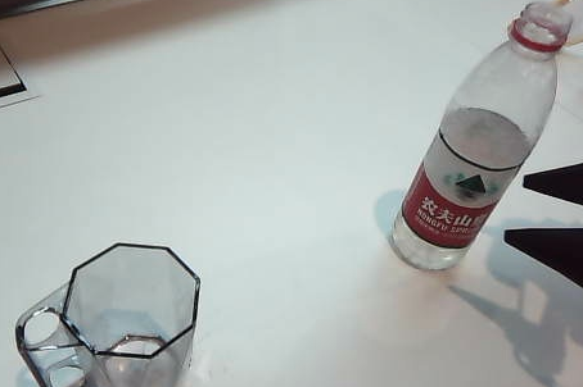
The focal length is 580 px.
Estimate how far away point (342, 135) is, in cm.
60.6
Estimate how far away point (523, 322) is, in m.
0.472
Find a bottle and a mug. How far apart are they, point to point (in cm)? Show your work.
Bottle: at (497, 113), depth ≈ 37.9 cm
Mug: at (105, 301), depth ≈ 39.2 cm
Difference in the image plane ≈ 28.5 cm
Depth difference = 39.2 - 37.9 = 1.3 cm
Distance = sqrt(difference in the image plane^2 + depth difference^2) = sqrt(28.5^2 + 1.3^2) = 28.5 cm
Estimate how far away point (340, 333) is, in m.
0.452
